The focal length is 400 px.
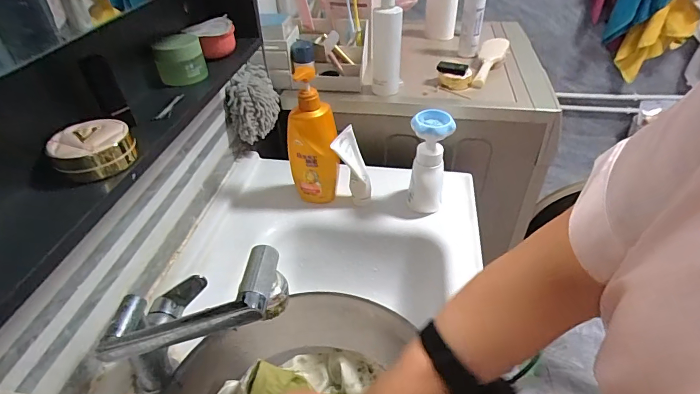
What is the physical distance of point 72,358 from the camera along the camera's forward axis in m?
0.451

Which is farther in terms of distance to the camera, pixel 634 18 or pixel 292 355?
pixel 634 18

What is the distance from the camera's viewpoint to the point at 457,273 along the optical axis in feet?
2.382

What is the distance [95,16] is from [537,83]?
6.519ft

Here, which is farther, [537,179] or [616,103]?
[616,103]

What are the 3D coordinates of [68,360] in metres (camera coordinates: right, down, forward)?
(-0.317, 0.184, 0.446)

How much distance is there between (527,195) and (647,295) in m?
0.761

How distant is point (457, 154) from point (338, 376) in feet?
1.851

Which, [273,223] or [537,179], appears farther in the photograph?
[537,179]

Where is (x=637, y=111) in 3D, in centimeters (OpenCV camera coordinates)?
(163.9, -48.8, 225.7)

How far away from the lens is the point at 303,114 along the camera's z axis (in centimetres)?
67.0

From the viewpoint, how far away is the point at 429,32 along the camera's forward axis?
1.119m

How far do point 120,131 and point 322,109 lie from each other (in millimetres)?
361

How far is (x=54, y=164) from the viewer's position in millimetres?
366

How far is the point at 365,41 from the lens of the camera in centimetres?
92.2

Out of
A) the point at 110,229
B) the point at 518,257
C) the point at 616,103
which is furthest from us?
the point at 616,103

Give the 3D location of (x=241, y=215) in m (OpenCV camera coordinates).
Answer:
(-0.210, 0.035, 0.770)

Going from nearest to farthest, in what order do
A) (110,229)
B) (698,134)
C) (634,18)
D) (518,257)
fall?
(698,134)
(518,257)
(110,229)
(634,18)

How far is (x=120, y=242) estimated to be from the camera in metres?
0.528

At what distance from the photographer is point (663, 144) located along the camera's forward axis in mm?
247

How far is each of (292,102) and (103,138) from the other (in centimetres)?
54.9

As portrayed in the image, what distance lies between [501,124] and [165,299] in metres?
0.718

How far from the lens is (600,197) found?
28.5 cm
